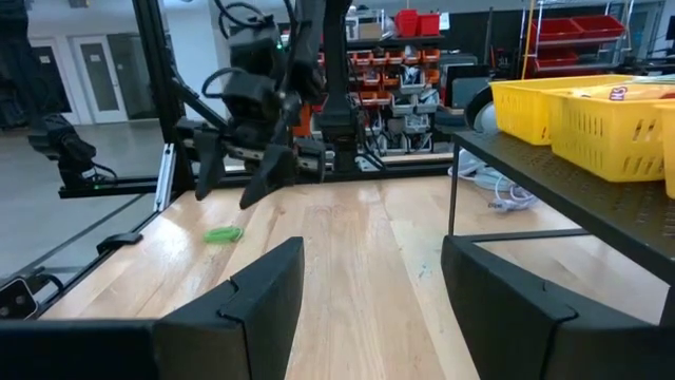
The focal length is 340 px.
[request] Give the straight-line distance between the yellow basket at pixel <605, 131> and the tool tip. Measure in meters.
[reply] 0.217 meters
